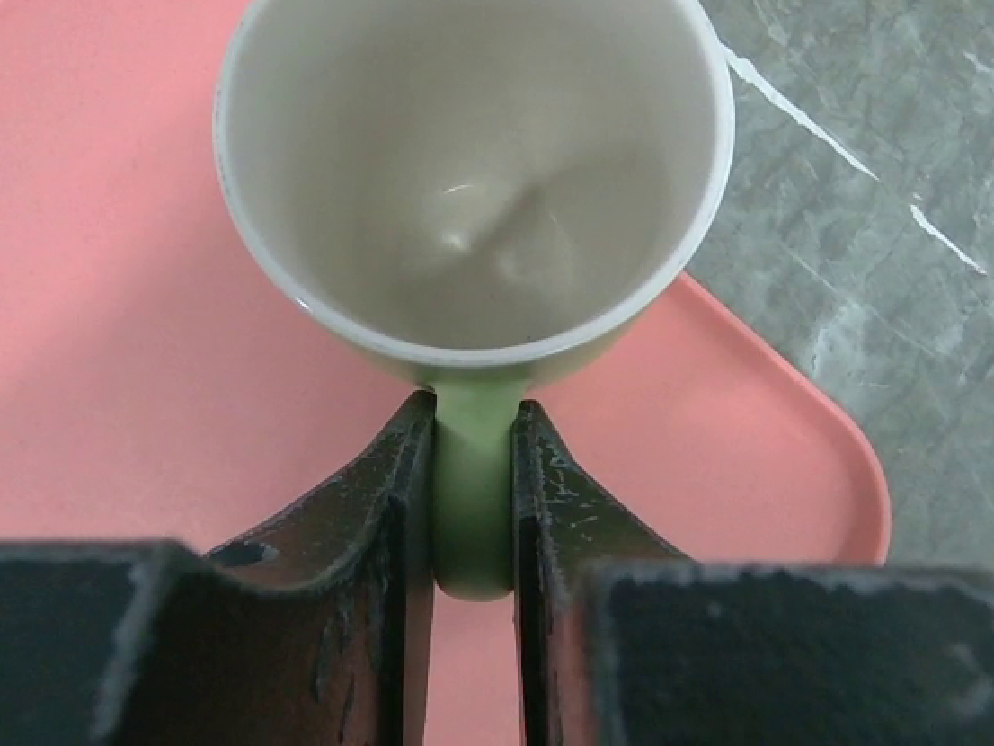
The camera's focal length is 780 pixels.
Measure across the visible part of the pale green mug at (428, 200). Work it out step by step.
Physical span ≈ 7.4 cm
Opposite edges: (219, 86), (637, 315)
Apparent span = √((637 - 219)² + (315 - 86)²) = 477 px
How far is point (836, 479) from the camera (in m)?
0.205
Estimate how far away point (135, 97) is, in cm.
23.1
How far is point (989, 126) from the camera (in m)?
0.234
